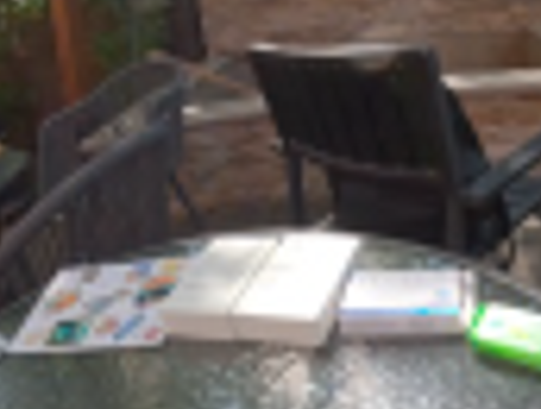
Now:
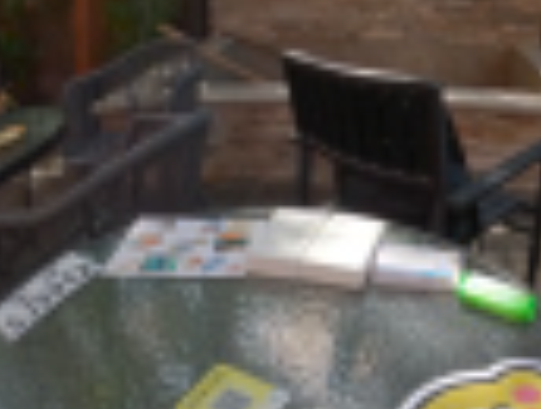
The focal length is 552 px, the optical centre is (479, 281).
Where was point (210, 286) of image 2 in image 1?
[125, 358]
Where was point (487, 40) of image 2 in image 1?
[497, 23]
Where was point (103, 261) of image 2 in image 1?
[13, 333]
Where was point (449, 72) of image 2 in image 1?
[461, 60]
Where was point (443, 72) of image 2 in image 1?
[455, 60]
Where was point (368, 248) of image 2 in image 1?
[332, 281]
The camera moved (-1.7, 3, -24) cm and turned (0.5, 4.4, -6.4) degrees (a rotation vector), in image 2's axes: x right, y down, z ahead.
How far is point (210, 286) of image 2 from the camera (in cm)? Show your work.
Same point in image 1: (125, 358)
Lens distortion: too large to triangulate
Depth ≈ 60.6 cm
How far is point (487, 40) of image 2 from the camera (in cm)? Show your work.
Same point in image 1: (497, 23)
Lens distortion: too large to triangulate
Depth ≈ 402.0 cm
